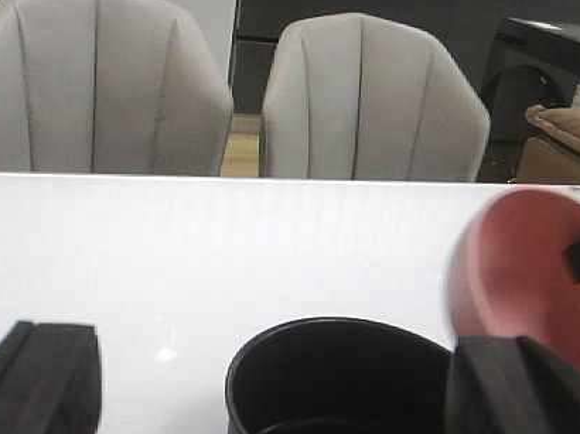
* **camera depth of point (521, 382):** 0.094 m
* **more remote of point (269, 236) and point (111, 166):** point (111, 166)
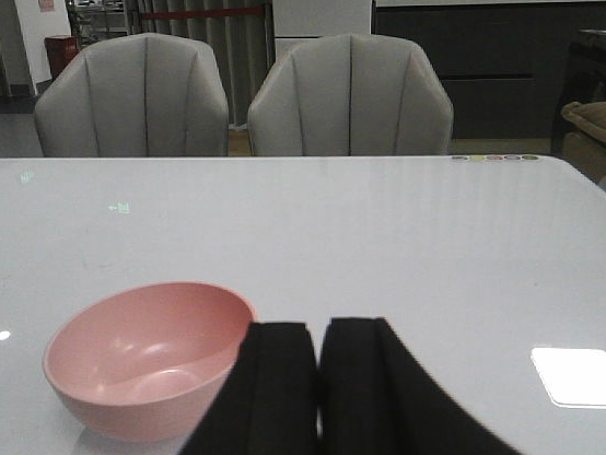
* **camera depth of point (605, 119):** 1.399 m
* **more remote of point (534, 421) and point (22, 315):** point (22, 315)
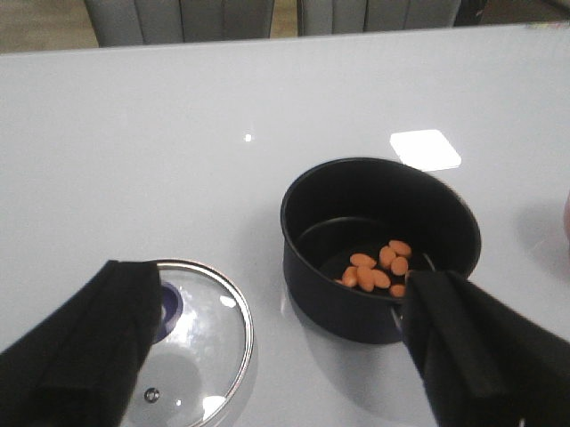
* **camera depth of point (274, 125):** 0.622 m
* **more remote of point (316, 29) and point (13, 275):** point (316, 29)
